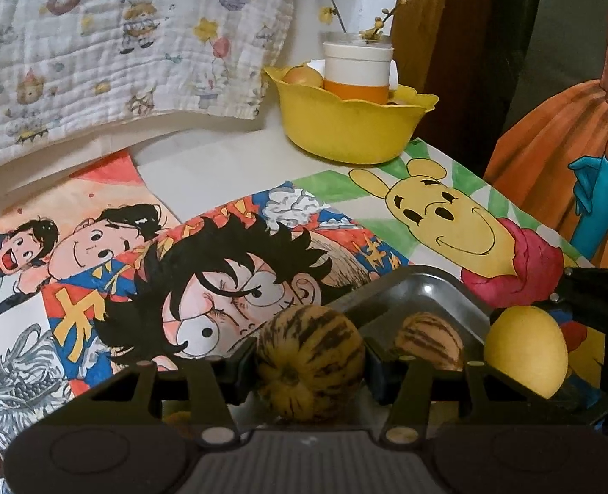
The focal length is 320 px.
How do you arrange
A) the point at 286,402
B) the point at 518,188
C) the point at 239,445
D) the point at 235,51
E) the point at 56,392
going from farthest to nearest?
the point at 518,188 → the point at 235,51 → the point at 56,392 → the point at 286,402 → the point at 239,445

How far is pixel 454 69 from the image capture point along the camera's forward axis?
43.5cm

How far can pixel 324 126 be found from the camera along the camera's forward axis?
32.9cm

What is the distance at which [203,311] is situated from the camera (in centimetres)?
19.8

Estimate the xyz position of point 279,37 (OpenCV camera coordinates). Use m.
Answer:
(-0.033, -0.270, 0.337)

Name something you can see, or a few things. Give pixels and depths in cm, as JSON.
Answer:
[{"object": "striped yellow-brown fruit", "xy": [307, 381], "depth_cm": 11.0}, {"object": "metal tray", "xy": [434, 288], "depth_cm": 22.5}, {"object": "table", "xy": [230, 165], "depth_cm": 35.4}, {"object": "brown post", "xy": [429, 38], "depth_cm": 36.3}]

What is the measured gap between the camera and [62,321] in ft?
0.556

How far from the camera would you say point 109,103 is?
251mm

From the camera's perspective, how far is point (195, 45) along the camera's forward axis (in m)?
0.275

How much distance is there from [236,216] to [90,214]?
0.155 metres

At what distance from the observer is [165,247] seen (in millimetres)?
240

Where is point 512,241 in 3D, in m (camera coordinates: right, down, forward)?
(0.245, -0.010, 0.311)

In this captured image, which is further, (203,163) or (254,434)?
(203,163)

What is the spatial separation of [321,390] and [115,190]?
1.000 ft

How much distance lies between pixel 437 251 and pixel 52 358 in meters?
0.326

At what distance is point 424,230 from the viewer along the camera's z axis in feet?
0.985

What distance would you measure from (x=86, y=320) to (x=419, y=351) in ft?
0.697

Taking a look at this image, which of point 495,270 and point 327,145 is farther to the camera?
point 327,145
